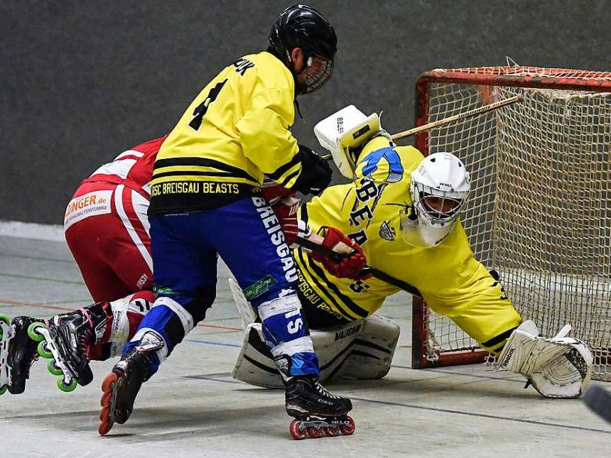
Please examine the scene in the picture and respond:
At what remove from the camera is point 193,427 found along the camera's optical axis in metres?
9.09

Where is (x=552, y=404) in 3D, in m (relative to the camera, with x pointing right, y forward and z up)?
(1.04, 10.39, -0.74)

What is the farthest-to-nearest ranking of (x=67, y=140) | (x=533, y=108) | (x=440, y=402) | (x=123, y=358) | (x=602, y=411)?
1. (x=67, y=140)
2. (x=533, y=108)
3. (x=440, y=402)
4. (x=123, y=358)
5. (x=602, y=411)

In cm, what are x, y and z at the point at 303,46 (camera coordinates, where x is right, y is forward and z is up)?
(-1, 909, 67)

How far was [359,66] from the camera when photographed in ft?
62.8

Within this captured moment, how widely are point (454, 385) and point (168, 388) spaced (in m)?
1.36

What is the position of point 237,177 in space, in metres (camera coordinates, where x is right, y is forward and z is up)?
(-0.24, 8.80, 0.18)

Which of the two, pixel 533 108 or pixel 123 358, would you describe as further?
pixel 533 108

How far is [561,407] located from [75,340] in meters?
2.20

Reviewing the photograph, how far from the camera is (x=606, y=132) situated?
15.9m

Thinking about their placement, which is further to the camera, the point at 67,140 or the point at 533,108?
the point at 67,140

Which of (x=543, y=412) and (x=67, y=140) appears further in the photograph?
(x=67, y=140)

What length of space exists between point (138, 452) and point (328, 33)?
1.88 metres

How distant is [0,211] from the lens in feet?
75.0

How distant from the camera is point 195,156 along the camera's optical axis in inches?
349

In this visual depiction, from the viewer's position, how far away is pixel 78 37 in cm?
2178

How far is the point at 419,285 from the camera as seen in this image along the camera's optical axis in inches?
428

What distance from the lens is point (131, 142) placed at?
21.3 m

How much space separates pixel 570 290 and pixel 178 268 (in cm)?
450

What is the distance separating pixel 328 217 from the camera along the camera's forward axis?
11085 millimetres

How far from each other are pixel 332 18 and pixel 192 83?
6.36 feet

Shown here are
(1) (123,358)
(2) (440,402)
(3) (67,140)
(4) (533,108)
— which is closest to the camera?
(1) (123,358)

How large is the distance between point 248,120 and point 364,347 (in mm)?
2977
